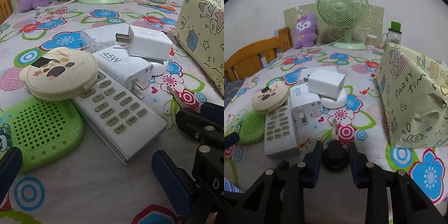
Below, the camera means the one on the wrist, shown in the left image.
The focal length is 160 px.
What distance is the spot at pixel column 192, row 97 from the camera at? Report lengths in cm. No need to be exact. Close to 17 centimeters.
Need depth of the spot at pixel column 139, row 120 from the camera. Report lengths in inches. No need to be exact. The spot at pixel column 139, row 120 sits about 5 inches away.
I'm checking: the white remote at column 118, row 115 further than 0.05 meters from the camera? Yes.
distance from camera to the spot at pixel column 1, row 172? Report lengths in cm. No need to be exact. Roughly 7 centimeters from the viewpoint.
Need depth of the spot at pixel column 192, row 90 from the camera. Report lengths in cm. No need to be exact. Somewhere near 18 centimeters.
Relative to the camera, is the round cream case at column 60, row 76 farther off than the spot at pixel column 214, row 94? No.
